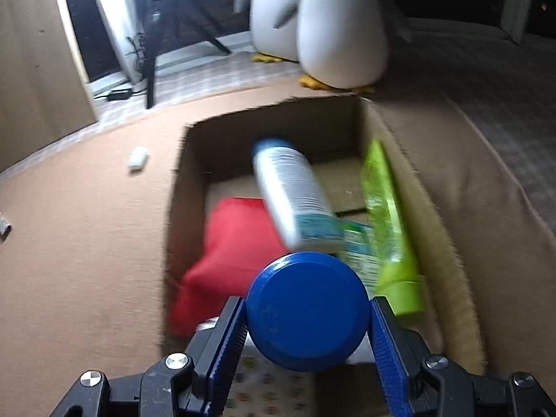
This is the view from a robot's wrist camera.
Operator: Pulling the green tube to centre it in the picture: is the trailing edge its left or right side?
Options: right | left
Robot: right
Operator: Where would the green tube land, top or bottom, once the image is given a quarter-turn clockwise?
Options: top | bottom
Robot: bottom
